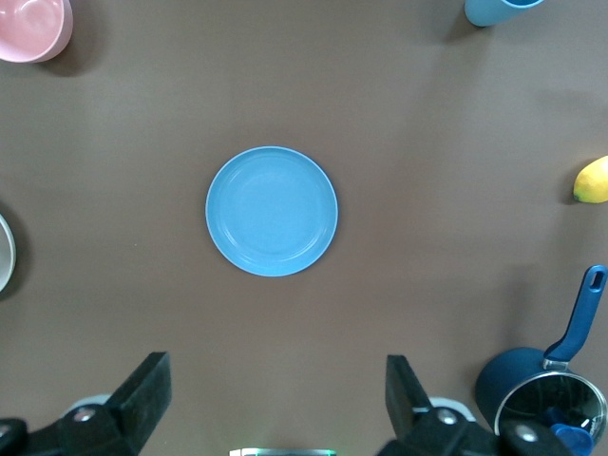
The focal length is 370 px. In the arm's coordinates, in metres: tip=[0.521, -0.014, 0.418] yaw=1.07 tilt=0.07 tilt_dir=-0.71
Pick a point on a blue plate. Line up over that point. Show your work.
Blue plate: pixel (273, 212)
Spot straight below the gripper: (300, 219)
Offset right in the picture ≈ -0.042 m
Offset up in the picture ≈ 0.012 m
Picture right, in the arm's axes = (cos(yaw), sin(yaw)) = (cos(1.07), sin(1.07)) = (0.480, 0.877)
Picture up, in the arm's axes = (-sin(yaw), cos(yaw)) = (-0.877, 0.480)
Move = offset right · picture right + offset up · picture up = -0.042 · (0.480, 0.877) + 0.012 · (-0.877, 0.480) = (-0.031, -0.031) m
New position = tip + move = (0.521, -0.014) + (-0.031, -0.031) = (0.490, -0.045) m
Length of the move = √((-0.031)² + (-0.031)²) = 0.044 m
Lined up before moving (within 0.02 m)? 0.044 ≥ 0.02, so no
